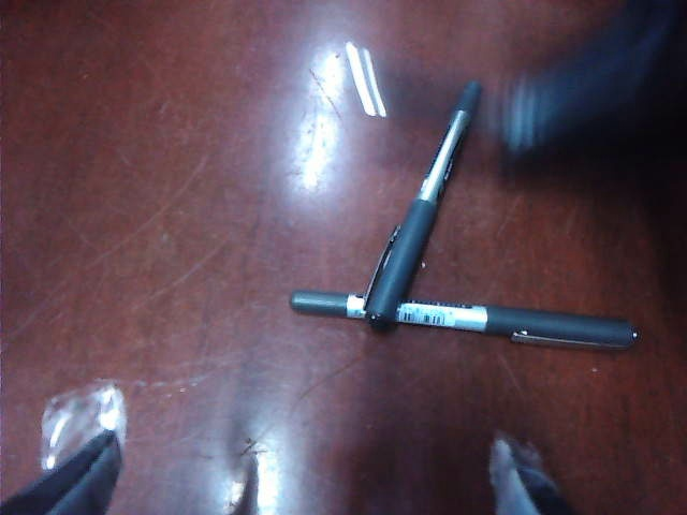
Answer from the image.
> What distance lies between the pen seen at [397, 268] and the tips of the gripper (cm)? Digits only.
11
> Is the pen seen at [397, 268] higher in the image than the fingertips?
yes
